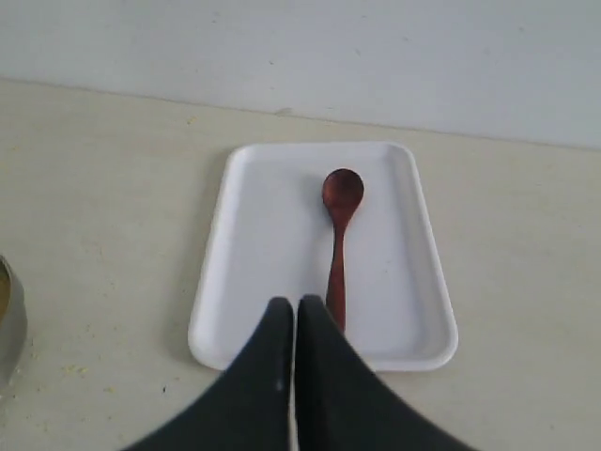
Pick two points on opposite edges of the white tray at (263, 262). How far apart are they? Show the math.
Actual span ~ 20.1 cm
Opposite edges: (205, 256), (438, 256)
Span in the image = 438 - 205 = 233 px
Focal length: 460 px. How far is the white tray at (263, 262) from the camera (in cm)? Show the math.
Depth = focal length * actual span / span in the image = 460 * 20.1 / 233 = 39.7 cm
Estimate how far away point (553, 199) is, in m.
0.456
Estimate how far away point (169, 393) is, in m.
0.330
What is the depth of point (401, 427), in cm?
6.5
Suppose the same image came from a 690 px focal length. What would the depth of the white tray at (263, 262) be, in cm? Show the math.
Depth = focal length * actual span / span in the image = 690 * 20.1 / 233 = 59.5 cm
